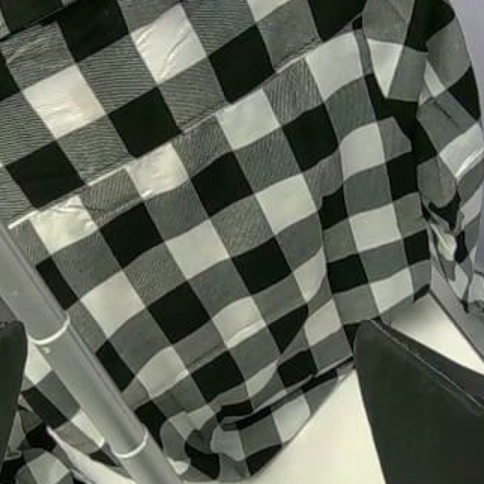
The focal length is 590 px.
- how much to nudge the hand left or right for the shirt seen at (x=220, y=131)
(Unit: cm)
- About 2.2 cm right, I think.
- How far forward of the tool tip is the shirt, along the tool axis? (Unit: cm)
- 26.2 cm or so.
